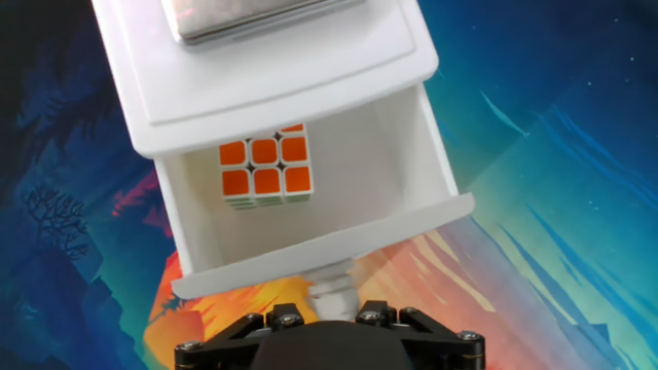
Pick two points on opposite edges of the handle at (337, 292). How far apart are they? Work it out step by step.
Real span ≈ 2.6 cm
Endpoints: (311, 301), (355, 287)
Span in pixels = √((355 - 311)² + (301 - 287)²) = 46 px
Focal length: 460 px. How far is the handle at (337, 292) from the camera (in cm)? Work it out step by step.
Distance from the camera = focal length · real span / span in pixels = 460 · 2.6 / 46 = 26.0 cm
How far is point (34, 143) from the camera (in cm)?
42.5
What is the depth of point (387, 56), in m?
0.253
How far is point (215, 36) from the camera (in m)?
0.237
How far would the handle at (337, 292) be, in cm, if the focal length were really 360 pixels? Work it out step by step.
Distance from the camera = focal length · real span / span in pixels = 360 · 2.6 / 46 = 20.3 cm
